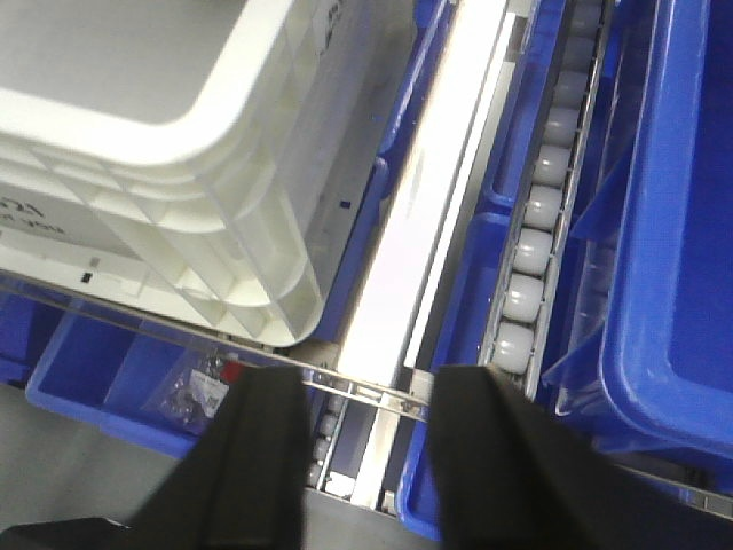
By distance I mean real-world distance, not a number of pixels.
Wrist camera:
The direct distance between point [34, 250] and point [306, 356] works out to 19.6 cm.
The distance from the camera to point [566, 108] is 45.1 cm.
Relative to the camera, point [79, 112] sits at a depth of 17.2 cm.
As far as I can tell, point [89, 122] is 17.1 cm from the camera.
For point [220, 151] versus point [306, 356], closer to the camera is point [220, 151].
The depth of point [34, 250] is 38.5 cm.
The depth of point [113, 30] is 42.9 cm.
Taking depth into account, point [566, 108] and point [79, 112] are 37.8 cm apart.
